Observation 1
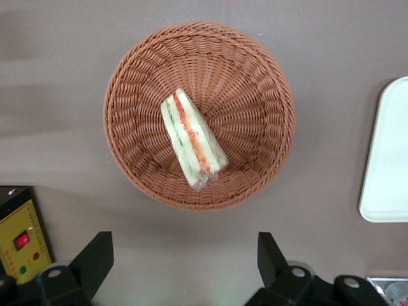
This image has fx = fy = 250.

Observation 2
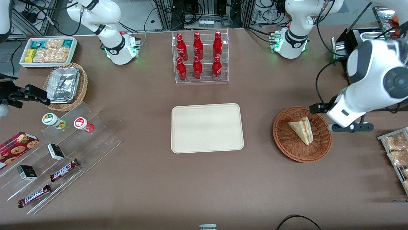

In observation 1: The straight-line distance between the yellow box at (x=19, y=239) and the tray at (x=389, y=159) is 68.9 cm.
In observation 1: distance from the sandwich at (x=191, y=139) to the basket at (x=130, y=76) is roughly 13.6 cm
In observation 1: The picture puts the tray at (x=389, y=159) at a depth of 43.1 cm.
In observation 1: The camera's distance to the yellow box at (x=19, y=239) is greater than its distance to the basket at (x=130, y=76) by 9.3 cm.
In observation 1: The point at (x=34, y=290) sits 9.7 cm from the camera.
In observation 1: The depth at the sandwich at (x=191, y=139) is 34.5 cm.
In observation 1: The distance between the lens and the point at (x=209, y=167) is 32.6 cm.
